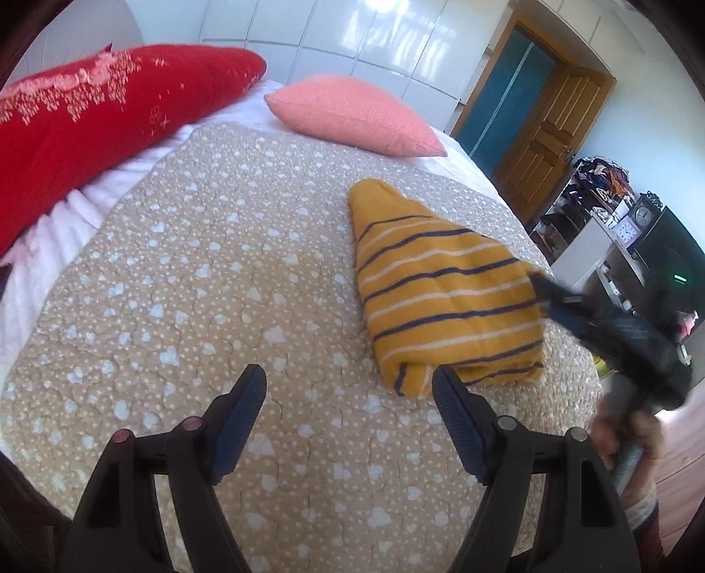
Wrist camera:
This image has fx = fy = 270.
(1) is the spot at [402, 438] closer than 40 cm to the camera
Return a boolean.
Solution: true
(2) How far back from the lens is the spot at [450, 358]? Answer in cm.
Solution: 19.7
(3) What's the camera's distance to the spot at [531, 420]? Answer in cm.
Solution: 24.5
(4) Give me the range from the camera to the spot at [538, 104]. Answer in cm.
Solution: 195.7
(5) Determine whether the spot at [300, 120] is positioned at a distance of less than 90 cm from the camera. Return a boolean.
Solution: true
(6) If I'm looking through this camera, how far away is the spot at [365, 158]? Answer in cm.
Solution: 53.5
(7) Tell me the distance from the viewpoint to the spot at [306, 151]. Answer in cm.
Solution: 46.3
